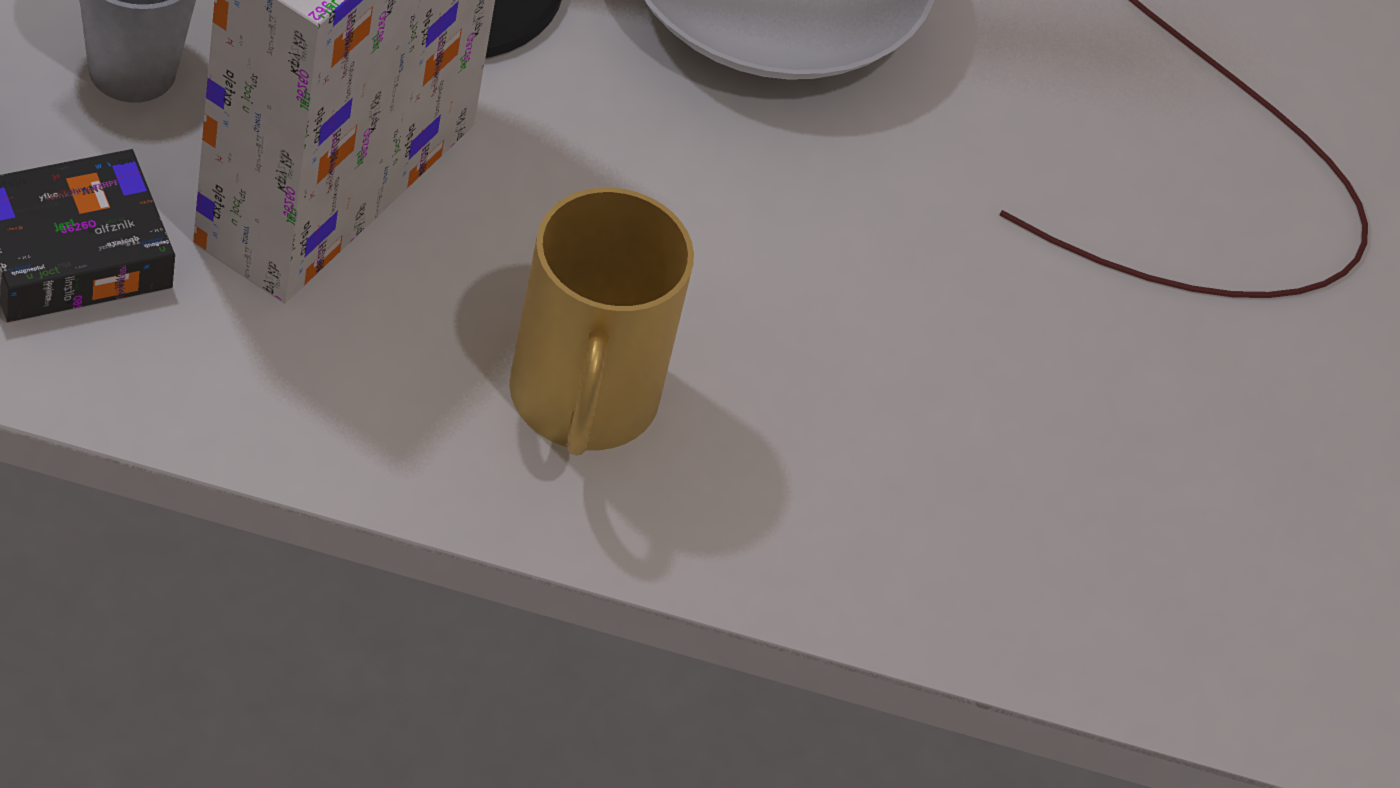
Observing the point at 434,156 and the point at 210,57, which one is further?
the point at 434,156

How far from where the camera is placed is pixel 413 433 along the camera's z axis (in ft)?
6.73

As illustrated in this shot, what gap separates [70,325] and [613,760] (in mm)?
913

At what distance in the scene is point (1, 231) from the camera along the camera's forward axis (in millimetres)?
2052

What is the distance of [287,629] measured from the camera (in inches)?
114.53

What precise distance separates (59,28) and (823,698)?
973mm

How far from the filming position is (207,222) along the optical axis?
2.08 metres

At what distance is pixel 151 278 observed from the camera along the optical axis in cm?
206.9

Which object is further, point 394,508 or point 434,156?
point 434,156

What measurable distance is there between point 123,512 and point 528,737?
34.1cm

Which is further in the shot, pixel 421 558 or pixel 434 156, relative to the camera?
pixel 434 156

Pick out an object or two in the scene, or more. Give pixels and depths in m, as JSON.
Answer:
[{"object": "box", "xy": [79, 236], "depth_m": 2.058}]

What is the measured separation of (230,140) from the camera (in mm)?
2024

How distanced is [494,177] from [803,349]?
0.19 metres

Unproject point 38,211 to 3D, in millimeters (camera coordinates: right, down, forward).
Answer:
(-335, -92, 2064)

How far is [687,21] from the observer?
2239 mm

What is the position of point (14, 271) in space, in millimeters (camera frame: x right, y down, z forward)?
(-343, -61, 2038)

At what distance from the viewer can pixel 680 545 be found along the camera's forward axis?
80.11 inches
